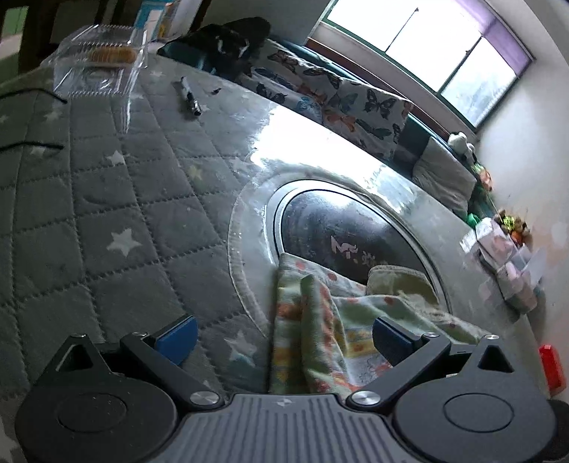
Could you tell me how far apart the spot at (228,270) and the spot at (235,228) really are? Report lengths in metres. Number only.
0.05

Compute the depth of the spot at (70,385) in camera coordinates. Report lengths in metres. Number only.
0.05

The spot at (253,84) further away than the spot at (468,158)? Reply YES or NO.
NO

